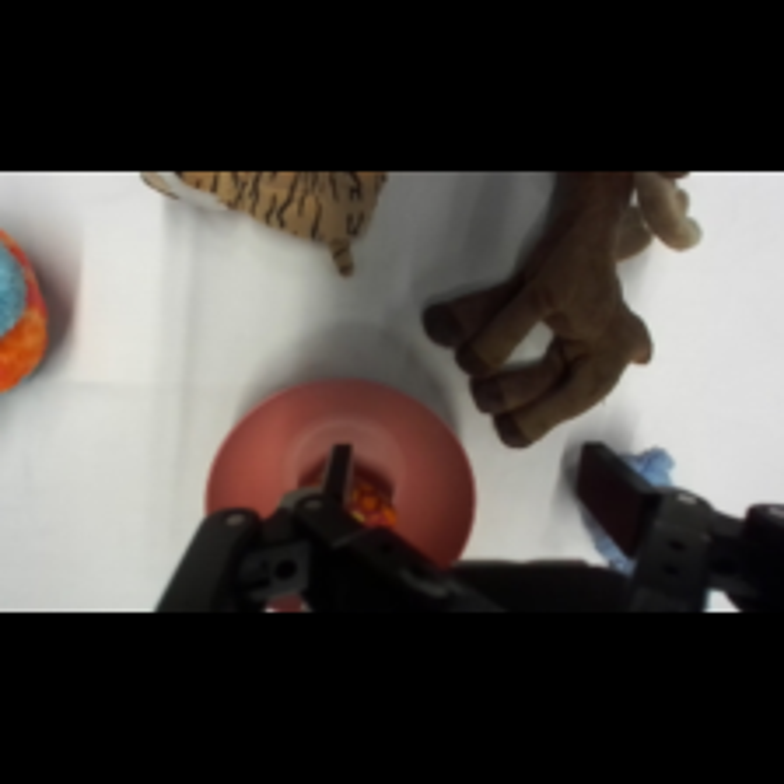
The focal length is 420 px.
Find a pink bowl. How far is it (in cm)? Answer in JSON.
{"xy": [288, 435], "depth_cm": 31.6}
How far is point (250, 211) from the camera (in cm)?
25.6
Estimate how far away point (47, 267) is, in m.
0.290
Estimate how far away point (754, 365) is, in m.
0.342
